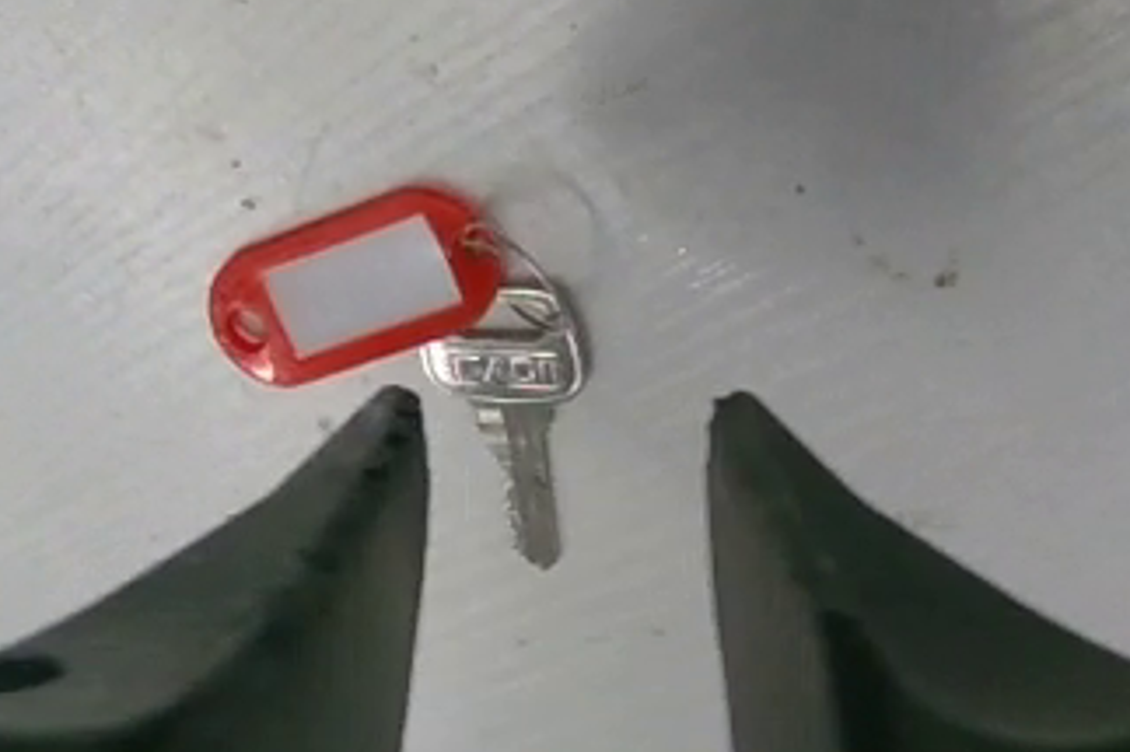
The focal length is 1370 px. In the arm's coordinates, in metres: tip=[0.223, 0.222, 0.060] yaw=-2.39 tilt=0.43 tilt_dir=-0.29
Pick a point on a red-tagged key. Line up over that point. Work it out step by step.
Red-tagged key: pixel (386, 278)
Going straight down, the gripper lands at: (643, 235)
Gap right in the image ≈ -0.037 m
Gap up in the image ≈ -0.010 m
Image right, in the arm's axes = (cos(yaw), sin(yaw)) = (cos(-2.39), sin(-2.39)) = (-0.731, -0.683)
Image up, in the arm's axes = (-sin(yaw), cos(yaw)) = (0.683, -0.731)
Move = gap right × image right + gap up × image up = -0.037 × (-0.731, -0.683) + (-0.010) × (0.683, -0.731) = (0.020, 0.033) m
Goal = tip + move = (0.223, 0.222) + (0.020, 0.033) = (0.243, 0.255) m
Distance to move = √(0.020² + 0.033²) = 0.039 m
Lined up before the move (within 0.02 m)? 0.039 ≥ 0.02, so no
